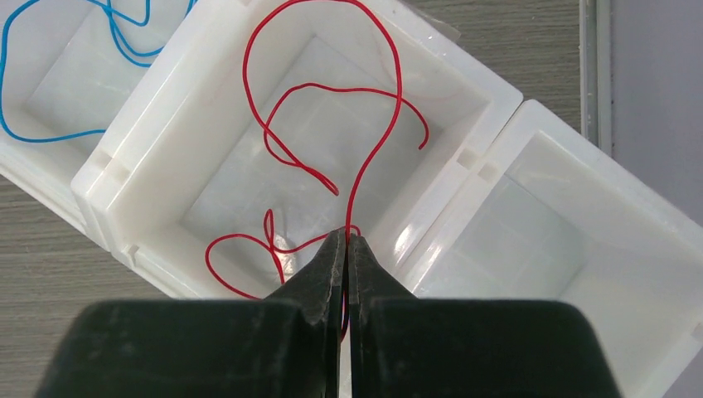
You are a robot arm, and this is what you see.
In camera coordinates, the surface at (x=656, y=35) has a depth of 228 mm.
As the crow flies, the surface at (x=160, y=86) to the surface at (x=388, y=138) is 126 mm.
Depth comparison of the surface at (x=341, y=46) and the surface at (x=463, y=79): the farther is the surface at (x=341, y=46).
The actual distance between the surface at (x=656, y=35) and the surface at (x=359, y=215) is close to 224 mm.
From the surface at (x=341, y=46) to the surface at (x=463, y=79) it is 90 mm.
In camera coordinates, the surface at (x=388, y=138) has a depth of 221 mm.
